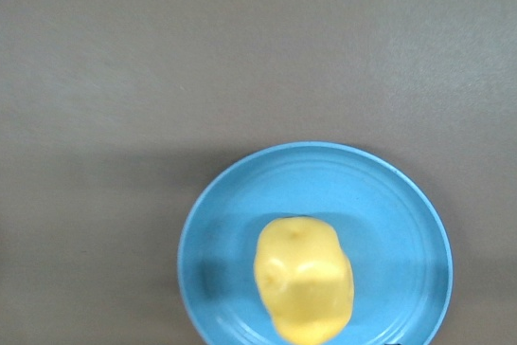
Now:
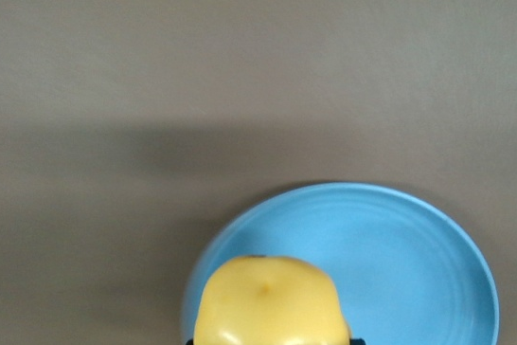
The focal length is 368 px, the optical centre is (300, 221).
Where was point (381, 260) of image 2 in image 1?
[345, 210]
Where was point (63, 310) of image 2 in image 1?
[91, 264]
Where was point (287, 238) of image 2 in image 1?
[265, 193]
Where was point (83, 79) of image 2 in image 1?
[101, 72]
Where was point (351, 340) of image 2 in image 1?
on the gripper
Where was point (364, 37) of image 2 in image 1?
[318, 23]
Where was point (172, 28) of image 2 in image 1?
[167, 27]
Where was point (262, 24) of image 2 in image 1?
[237, 18]
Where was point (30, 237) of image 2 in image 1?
[64, 203]
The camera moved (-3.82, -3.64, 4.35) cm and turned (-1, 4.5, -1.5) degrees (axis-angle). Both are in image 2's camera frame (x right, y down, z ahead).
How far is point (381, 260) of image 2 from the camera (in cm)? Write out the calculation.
In image 1: (345, 210)
Lens distortion: small
Corrected for the turn = (345, 210) rotated by (1, -4.5, 1.5) degrees = (316, 204)
Disparity in x = 316 - 381 = -65 px
Pixels from centre = 316 - 300 = 16 px
Depth = (focal length * move right - pixels from centre * move ahead) / disparity = (368 * (-3.82) - 16 * 4.35) / (-65) = (-1405.76 - 69.6) / (-65) = -1475.36 / (-65) = 22.7 cm
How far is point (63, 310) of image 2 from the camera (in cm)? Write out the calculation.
In image 1: (91, 264)
Lens distortion: small
Corrected for the turn = (91, 264) rotated by (1, -4.5, 1.5) degrees = (50, 253)
Disparity in y = 253 - 310 = -57 px
Pixels from centre = 253 - 221 = 32 px
Depth = (focal length * move down - pixels from centre * move ahead) / disparity = (368 * (-3.64) - 32 * 4.35) / (-57) = (-1339.52 - 139.2) / (-57) = -1478.72 / (-57) = 25.9 cm
